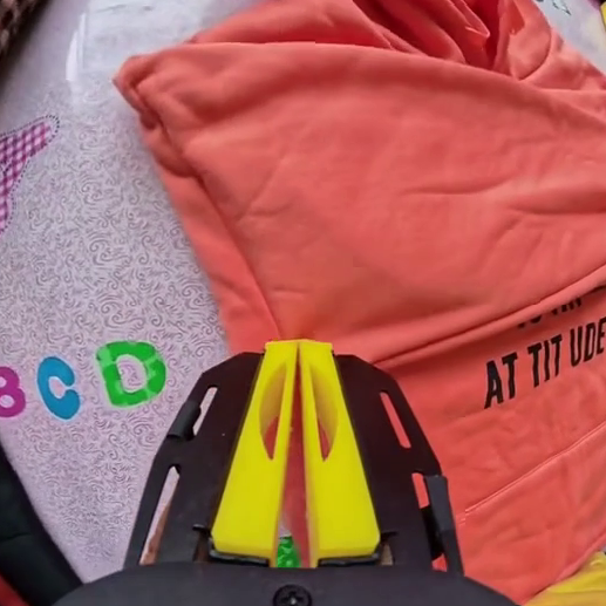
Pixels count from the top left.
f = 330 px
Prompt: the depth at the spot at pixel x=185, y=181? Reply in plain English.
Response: Maybe 6.6 in.

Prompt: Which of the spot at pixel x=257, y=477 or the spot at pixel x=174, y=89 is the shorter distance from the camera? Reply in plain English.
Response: The spot at pixel x=257, y=477, by the look of it.

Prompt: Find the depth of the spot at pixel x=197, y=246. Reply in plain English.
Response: Around 6.9 in.

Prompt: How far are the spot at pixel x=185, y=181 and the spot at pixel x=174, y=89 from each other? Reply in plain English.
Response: I'd say 1.9 in.

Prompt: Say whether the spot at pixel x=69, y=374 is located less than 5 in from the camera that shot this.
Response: No

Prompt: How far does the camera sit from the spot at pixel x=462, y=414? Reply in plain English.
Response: Its depth is about 8.4 in.

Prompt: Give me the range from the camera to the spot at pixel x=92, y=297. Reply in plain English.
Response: I'd say 6.8 in.

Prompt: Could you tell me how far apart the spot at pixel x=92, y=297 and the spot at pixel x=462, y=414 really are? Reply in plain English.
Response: It's about 10.2 in.

